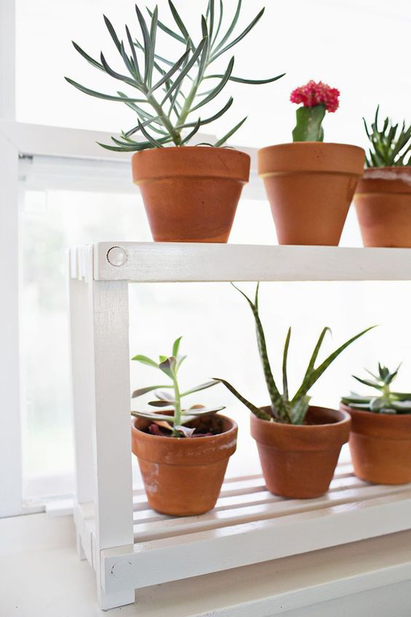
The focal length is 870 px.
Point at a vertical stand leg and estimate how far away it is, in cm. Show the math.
Pixel: (111, 426)
Opposite edges: (109, 283), (111, 607)
Span in the image = √((111 - 109)² + (607 - 283)²) = 324 px
Actual span ≈ 28.5 cm
Distance = focal length × actual span / span in the image = 870 × 28.5 / 324 = 76.5 cm
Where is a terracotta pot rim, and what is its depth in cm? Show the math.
Pixel: (185, 439)
Opposite edges: (133, 431), (237, 430)
Span in the image = √((237 - 133)² + (431 - 430)²) = 104 px
Actual span ≈ 10.1 cm
Distance = focal length × actual span / span in the image = 870 × 10.1 / 104 = 84.5 cm
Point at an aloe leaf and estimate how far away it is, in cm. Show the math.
Pixel: (264, 358)
Opposite edges: (231, 282), (279, 415)
Span in the image = √((279 - 231)² + (415 - 282)²) = 141 px
Actual span ≈ 14.6 cm
Distance = focal length × actual span / span in the image = 870 × 14.6 / 141 = 90.1 cm
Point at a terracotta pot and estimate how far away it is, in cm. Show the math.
Pixel: (190, 191)
Opposite edges: (141, 191), (241, 190)
Span in the image = √((241 - 141)² + (191 - 190)²) = 100 px
Actual span ≈ 9.2 cm
Distance = focal length × actual span / span in the image = 870 × 9.2 / 100 = 80.0 cm
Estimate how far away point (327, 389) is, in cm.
114.0
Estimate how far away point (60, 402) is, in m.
1.009
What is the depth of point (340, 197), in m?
0.851
